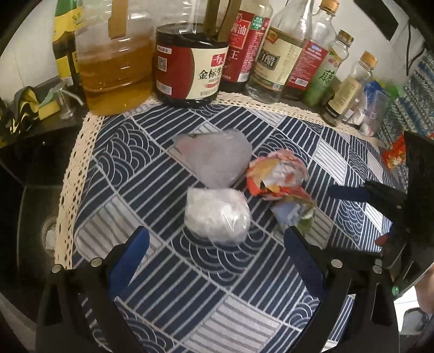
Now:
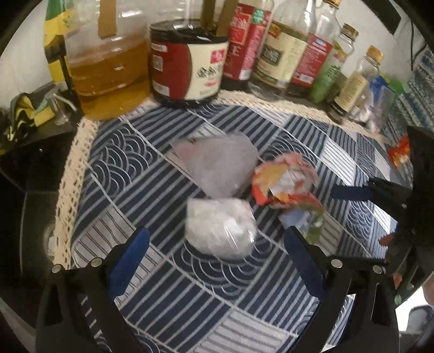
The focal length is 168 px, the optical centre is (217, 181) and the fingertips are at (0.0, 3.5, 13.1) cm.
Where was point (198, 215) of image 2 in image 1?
[197, 201]
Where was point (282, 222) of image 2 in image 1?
[274, 213]
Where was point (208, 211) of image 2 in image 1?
[206, 198]
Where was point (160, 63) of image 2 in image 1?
[164, 64]
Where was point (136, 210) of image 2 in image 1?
[138, 199]
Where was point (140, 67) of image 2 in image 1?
[144, 67]
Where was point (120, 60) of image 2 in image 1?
[126, 60]
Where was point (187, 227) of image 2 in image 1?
[187, 213]
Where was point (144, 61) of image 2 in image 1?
[149, 61]
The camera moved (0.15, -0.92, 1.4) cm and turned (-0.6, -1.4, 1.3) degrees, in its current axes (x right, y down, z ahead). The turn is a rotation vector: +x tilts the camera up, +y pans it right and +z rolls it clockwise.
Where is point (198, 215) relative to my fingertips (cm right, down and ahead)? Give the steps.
Same point in image 1: (197, 201)
Lens distortion: small
Corrected for the turn = (197, 201) rotated by (0.6, 1.4, -1.3) degrees = (202, 200)
Disparity in y = 200 - 215 = -15 px
Pixels from centre = 200 - 181 = 19 px
Depth = (focal length * move down - pixels from centre * move ahead) / disparity = (168 * (-0.92) - 19 * 1.4) / (-15) = (-154.56 - 26.6) / (-15) = -181.16 / (-15) = 12.1 cm
Right of the camera = (x - centre x) * depth / focal length = (198 - 217) * 12.1 / 168 = -1.4 cm
Down from the camera = (y - centre y) * depth / focal length = (215 - 181) * 12.1 / 168 = 2.4 cm
From the fingertips = (right, down, depth) - fingertips = (-1.4, 2.4, 12.1) - (0.0, 3.5, 13.1) = (-1.4, -1.1, -1.0) cm
Between the fingers? maybe
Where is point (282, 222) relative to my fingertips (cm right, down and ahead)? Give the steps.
Same point in image 1: (274, 213)
Lens distortion: too large to triangulate
Depth by eye: about 15.0 cm
Right of the camera: about 6.2 cm
Down from the camera: about 4.0 cm
From the fingertips = (right, down, depth) - fingertips = (6.2, 4.0, 15.0) - (0.0, 3.5, 13.1) = (6.2, 0.5, 1.9) cm
Between the fingers? no
